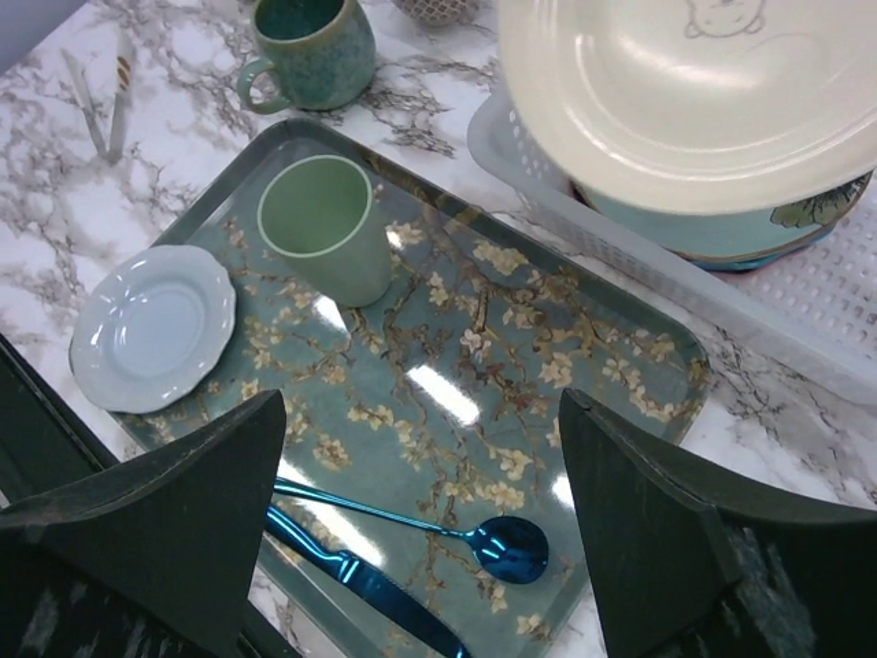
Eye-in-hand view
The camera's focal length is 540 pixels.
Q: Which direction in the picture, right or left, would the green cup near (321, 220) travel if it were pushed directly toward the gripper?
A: Right.
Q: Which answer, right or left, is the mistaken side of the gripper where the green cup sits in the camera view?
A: Right.
